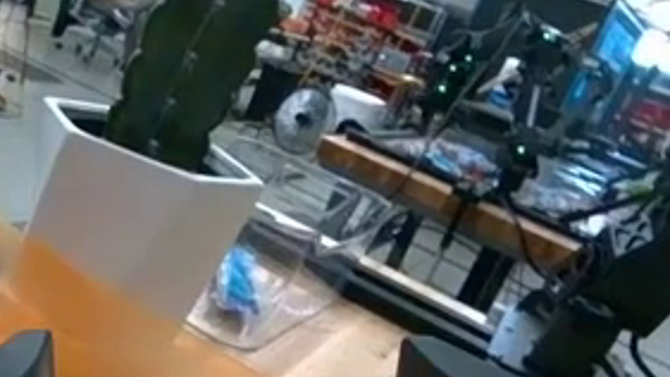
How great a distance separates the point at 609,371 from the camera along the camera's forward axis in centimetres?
74.6

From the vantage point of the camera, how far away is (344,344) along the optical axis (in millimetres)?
679

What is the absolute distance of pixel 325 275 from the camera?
81.4 centimetres

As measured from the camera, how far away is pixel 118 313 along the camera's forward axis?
16.59 inches

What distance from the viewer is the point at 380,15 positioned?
452.4 centimetres

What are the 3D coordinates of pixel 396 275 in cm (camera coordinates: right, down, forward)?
(6.5, 9.8, 89.4)

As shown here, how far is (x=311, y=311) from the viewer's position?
2.318ft

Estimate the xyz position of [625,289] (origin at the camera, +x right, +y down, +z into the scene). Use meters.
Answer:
(0.237, 0.087, 0.704)

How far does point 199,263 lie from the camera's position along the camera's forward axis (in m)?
0.459

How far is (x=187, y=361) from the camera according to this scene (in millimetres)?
411

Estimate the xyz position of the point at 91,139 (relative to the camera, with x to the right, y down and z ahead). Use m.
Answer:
(-0.133, -0.027, 0.410)

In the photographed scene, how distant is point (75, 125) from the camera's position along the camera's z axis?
45.5 centimetres
